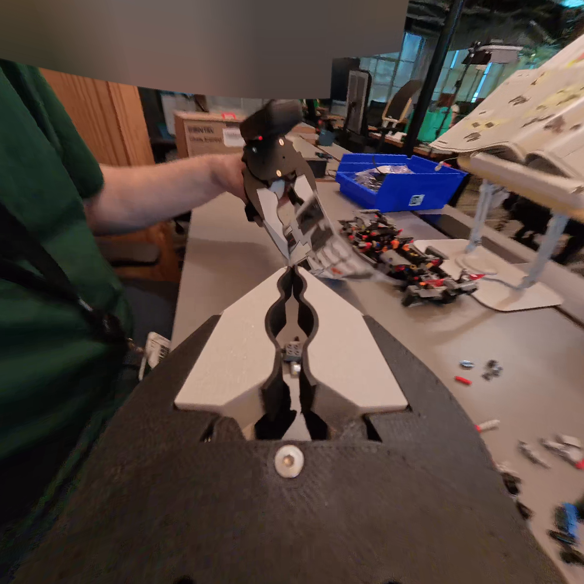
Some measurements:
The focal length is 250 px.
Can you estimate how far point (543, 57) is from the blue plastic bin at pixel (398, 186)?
roughly 7.722 metres
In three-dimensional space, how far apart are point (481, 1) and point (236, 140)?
roughly 7.357 metres
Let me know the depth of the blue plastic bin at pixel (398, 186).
roughly 0.618 metres
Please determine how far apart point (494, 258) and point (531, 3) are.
roughly 7.728 metres
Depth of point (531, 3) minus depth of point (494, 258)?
roughly 4.012 metres
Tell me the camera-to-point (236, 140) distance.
roughly 0.716 metres
